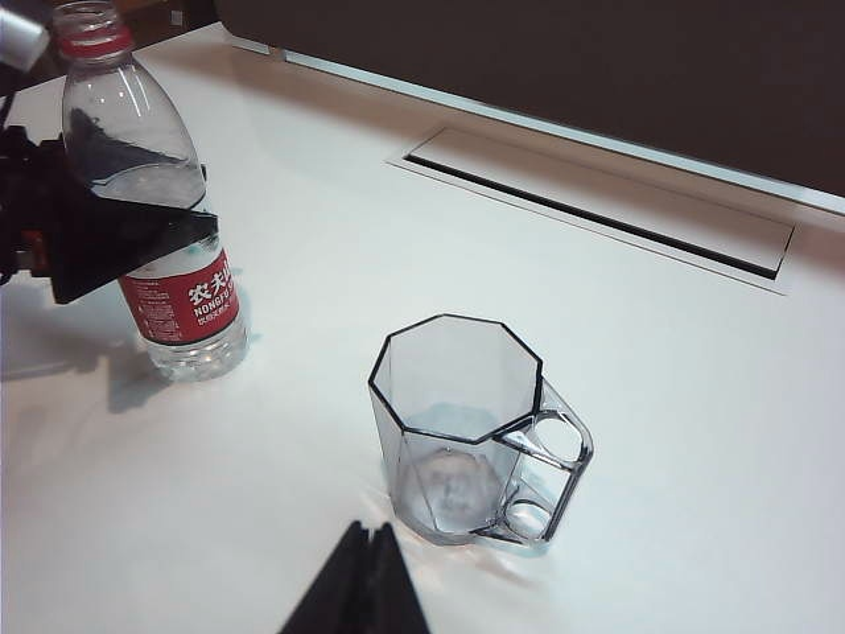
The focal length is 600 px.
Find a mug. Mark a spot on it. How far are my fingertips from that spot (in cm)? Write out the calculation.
Where the fingertips would meet: at (373, 548), depth ~ 9.6 cm
Mug: at (456, 422), depth ~ 33.6 cm
Forward = object depth - fingertip depth = 33.6 - 9.6 = 24.0 cm
Right of the fingertips ~ 2.4 cm
Down from the fingertips ~ 2.3 cm
Distance = sqrt(forward**2 + right**2 + down**2) = sqrt(24.0**2 + 2.4**2 + 2.3**2) = 24.2 cm
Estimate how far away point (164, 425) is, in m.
0.37
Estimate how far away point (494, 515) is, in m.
0.31
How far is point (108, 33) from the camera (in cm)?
28.1
